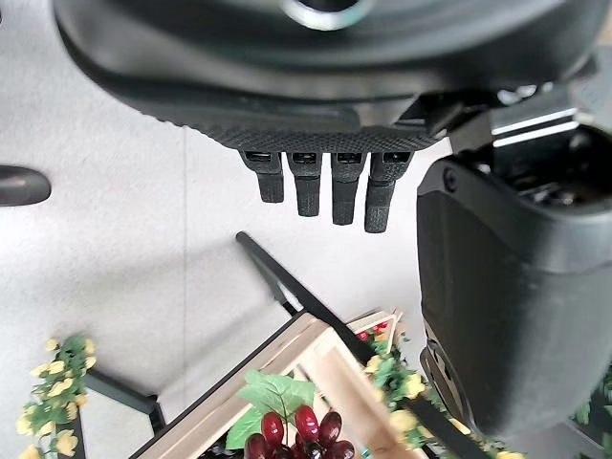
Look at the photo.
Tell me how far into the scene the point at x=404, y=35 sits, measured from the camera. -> 1.6 in
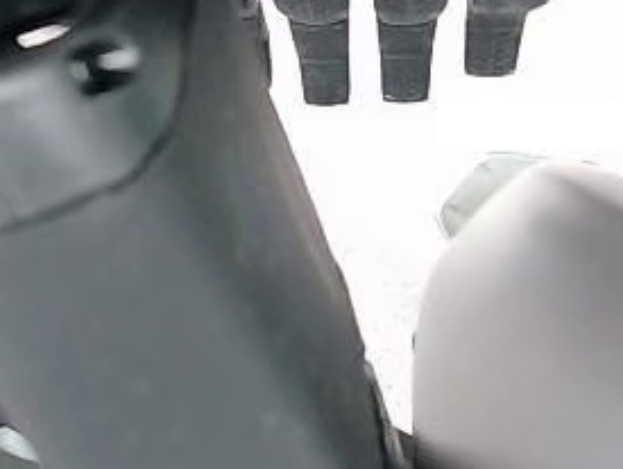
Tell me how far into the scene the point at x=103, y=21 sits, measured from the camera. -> 2.0 in
